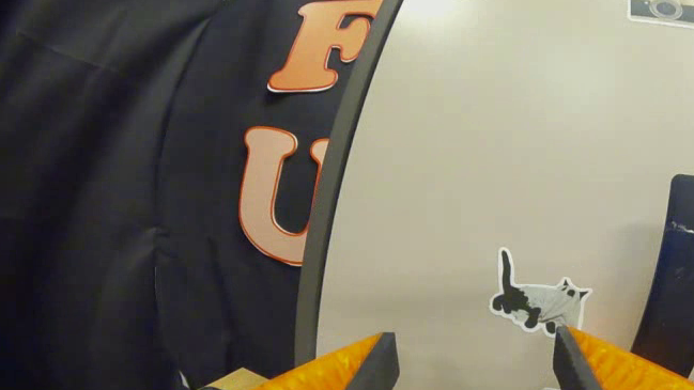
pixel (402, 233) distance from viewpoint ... 8 inches
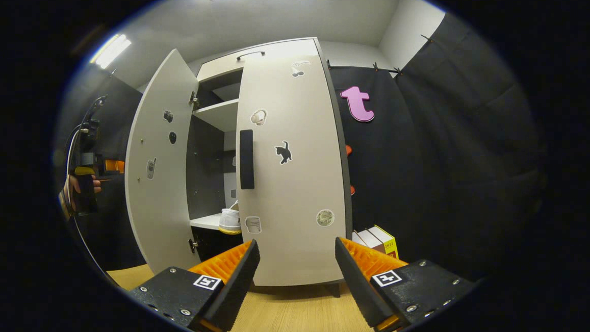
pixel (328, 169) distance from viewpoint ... 15 inches
